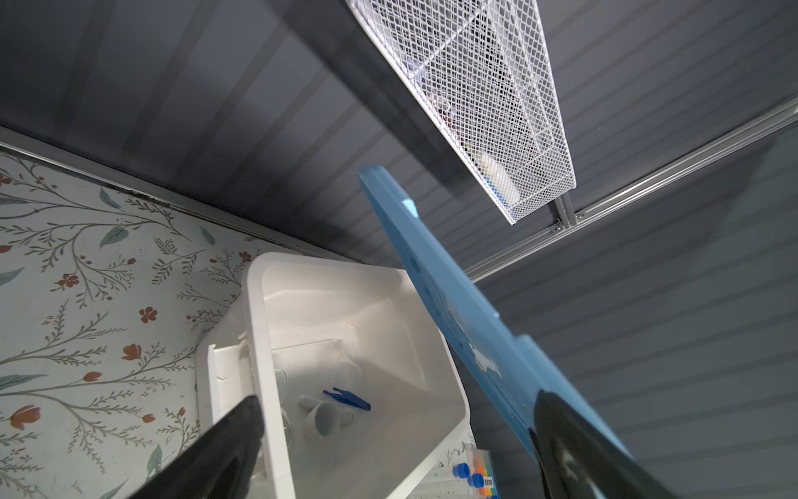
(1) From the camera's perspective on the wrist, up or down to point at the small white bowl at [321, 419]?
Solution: down
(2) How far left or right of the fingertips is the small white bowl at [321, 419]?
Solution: left: 10.5 cm
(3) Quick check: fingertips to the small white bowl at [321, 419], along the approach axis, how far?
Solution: 18.8 cm
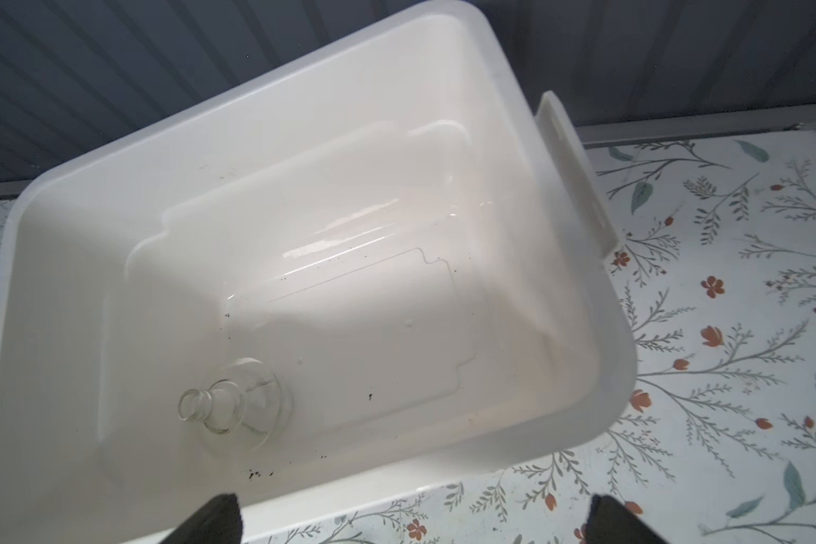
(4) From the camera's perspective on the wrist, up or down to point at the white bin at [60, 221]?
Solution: up
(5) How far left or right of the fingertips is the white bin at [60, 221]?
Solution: left: 24.7 cm
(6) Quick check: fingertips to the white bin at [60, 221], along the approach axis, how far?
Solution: 19.4 cm
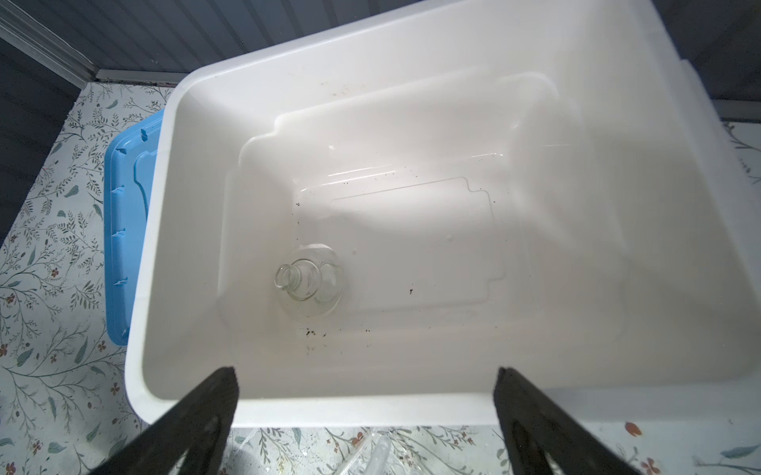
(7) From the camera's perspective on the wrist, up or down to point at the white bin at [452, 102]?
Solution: up
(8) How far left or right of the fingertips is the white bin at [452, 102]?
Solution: right: 8.4 cm
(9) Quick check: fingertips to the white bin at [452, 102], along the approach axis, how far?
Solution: 21.0 cm
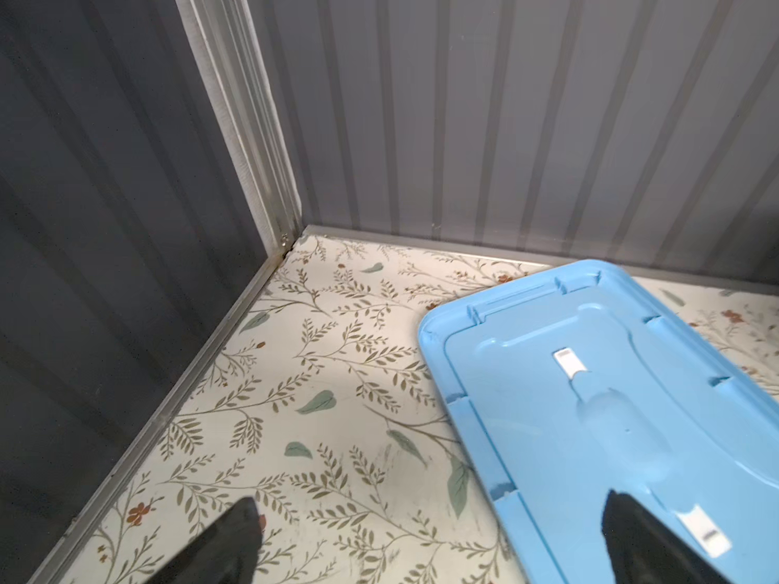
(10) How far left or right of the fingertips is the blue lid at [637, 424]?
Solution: right: 16.6 cm
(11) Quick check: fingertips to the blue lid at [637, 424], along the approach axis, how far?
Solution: 15.2 cm
